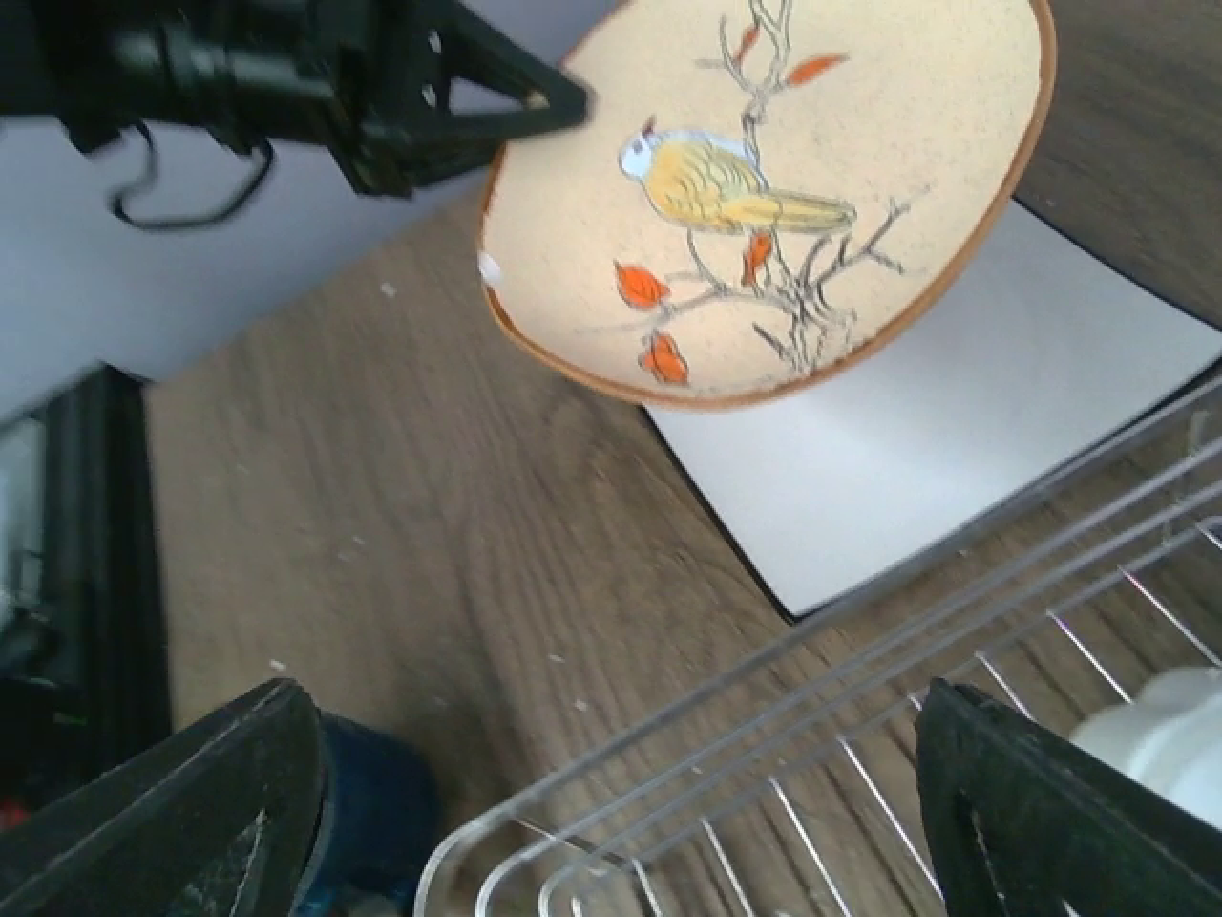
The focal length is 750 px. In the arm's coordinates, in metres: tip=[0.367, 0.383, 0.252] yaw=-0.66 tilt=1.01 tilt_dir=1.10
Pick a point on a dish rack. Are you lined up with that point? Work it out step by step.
Dish rack: pixel (760, 801)
Going straight down, the gripper lands at: (795, 847)
Offset right in the picture ≈ -0.011 m
Offset up in the picture ≈ 0.016 m
Picture right, in the arm's axes = (cos(yaw), sin(yaw)) = (cos(-0.66), sin(-0.66)) = (0.790, -0.613)
Picture up, in the arm's axes = (-sin(yaw), cos(yaw)) = (0.613, 0.790)
Move = offset right · picture right + offset up · picture up = -0.011 · (0.790, -0.613) + 0.016 · (0.613, 0.790) = (0.001, 0.019) m
New position = tip + move = (0.367, 0.383) + (0.001, 0.019) = (0.368, 0.402) m
Length of the move = √(0.001² + 0.019²) = 0.019 m
Lined up (within 0.02 m)? 0.019 < 0.02, so yes
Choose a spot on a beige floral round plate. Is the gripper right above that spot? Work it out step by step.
Beige floral round plate: pixel (787, 170)
Going straight down, the gripper lands at: (795, 847)
Offset right in the picture ≈ 0.035 m
Offset up in the picture ≈ 0.199 m
Picture right, in the arm's axes = (cos(yaw), sin(yaw)) = (cos(-0.66), sin(-0.66)) = (0.790, -0.613)
Picture up, in the arm's axes = (-sin(yaw), cos(yaw)) = (0.613, 0.790)
Move = offset right · picture right + offset up · picture up = 0.035 · (0.790, -0.613) + 0.199 · (0.613, 0.790) = (0.150, 0.136) m
New position = tip + move = (0.367, 0.383) + (0.150, 0.136) = (0.517, 0.519) m
Length of the move = √(0.150² + 0.136²) = 0.202 m
Lined up (within 0.02 m)? 0.202 ≥ 0.02, so no
